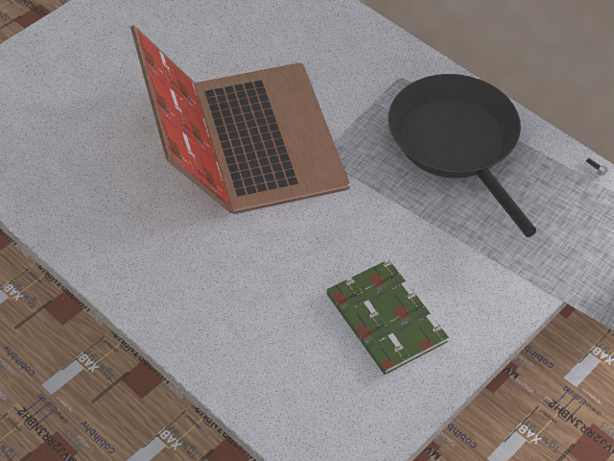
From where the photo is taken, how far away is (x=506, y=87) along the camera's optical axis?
274.4cm

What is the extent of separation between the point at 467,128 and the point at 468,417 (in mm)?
780

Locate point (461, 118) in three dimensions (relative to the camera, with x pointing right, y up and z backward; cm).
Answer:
(28.8, 20.8, -216.6)

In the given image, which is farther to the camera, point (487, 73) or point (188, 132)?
point (487, 73)

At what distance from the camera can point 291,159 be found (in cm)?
209.3

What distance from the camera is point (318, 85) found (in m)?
2.221

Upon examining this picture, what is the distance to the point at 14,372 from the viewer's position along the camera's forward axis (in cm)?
269.3

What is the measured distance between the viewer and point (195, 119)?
2.090m

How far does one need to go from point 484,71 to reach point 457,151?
2.306 ft

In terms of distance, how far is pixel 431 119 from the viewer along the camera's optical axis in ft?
7.101

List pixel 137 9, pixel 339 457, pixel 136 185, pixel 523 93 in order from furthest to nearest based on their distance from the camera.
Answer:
pixel 523 93 > pixel 137 9 > pixel 136 185 > pixel 339 457

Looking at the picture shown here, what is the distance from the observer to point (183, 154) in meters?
1.937

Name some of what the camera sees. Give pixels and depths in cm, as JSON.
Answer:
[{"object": "laptop", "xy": [243, 133], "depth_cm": 213.0}, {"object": "book", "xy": [387, 316], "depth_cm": 189.0}]

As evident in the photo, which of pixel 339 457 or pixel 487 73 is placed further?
pixel 487 73

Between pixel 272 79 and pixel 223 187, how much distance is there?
11.47 inches

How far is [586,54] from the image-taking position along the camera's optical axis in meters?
2.489

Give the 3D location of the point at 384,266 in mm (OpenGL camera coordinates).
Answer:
(129, -60, -1950)

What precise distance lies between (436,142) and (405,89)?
0.380 feet
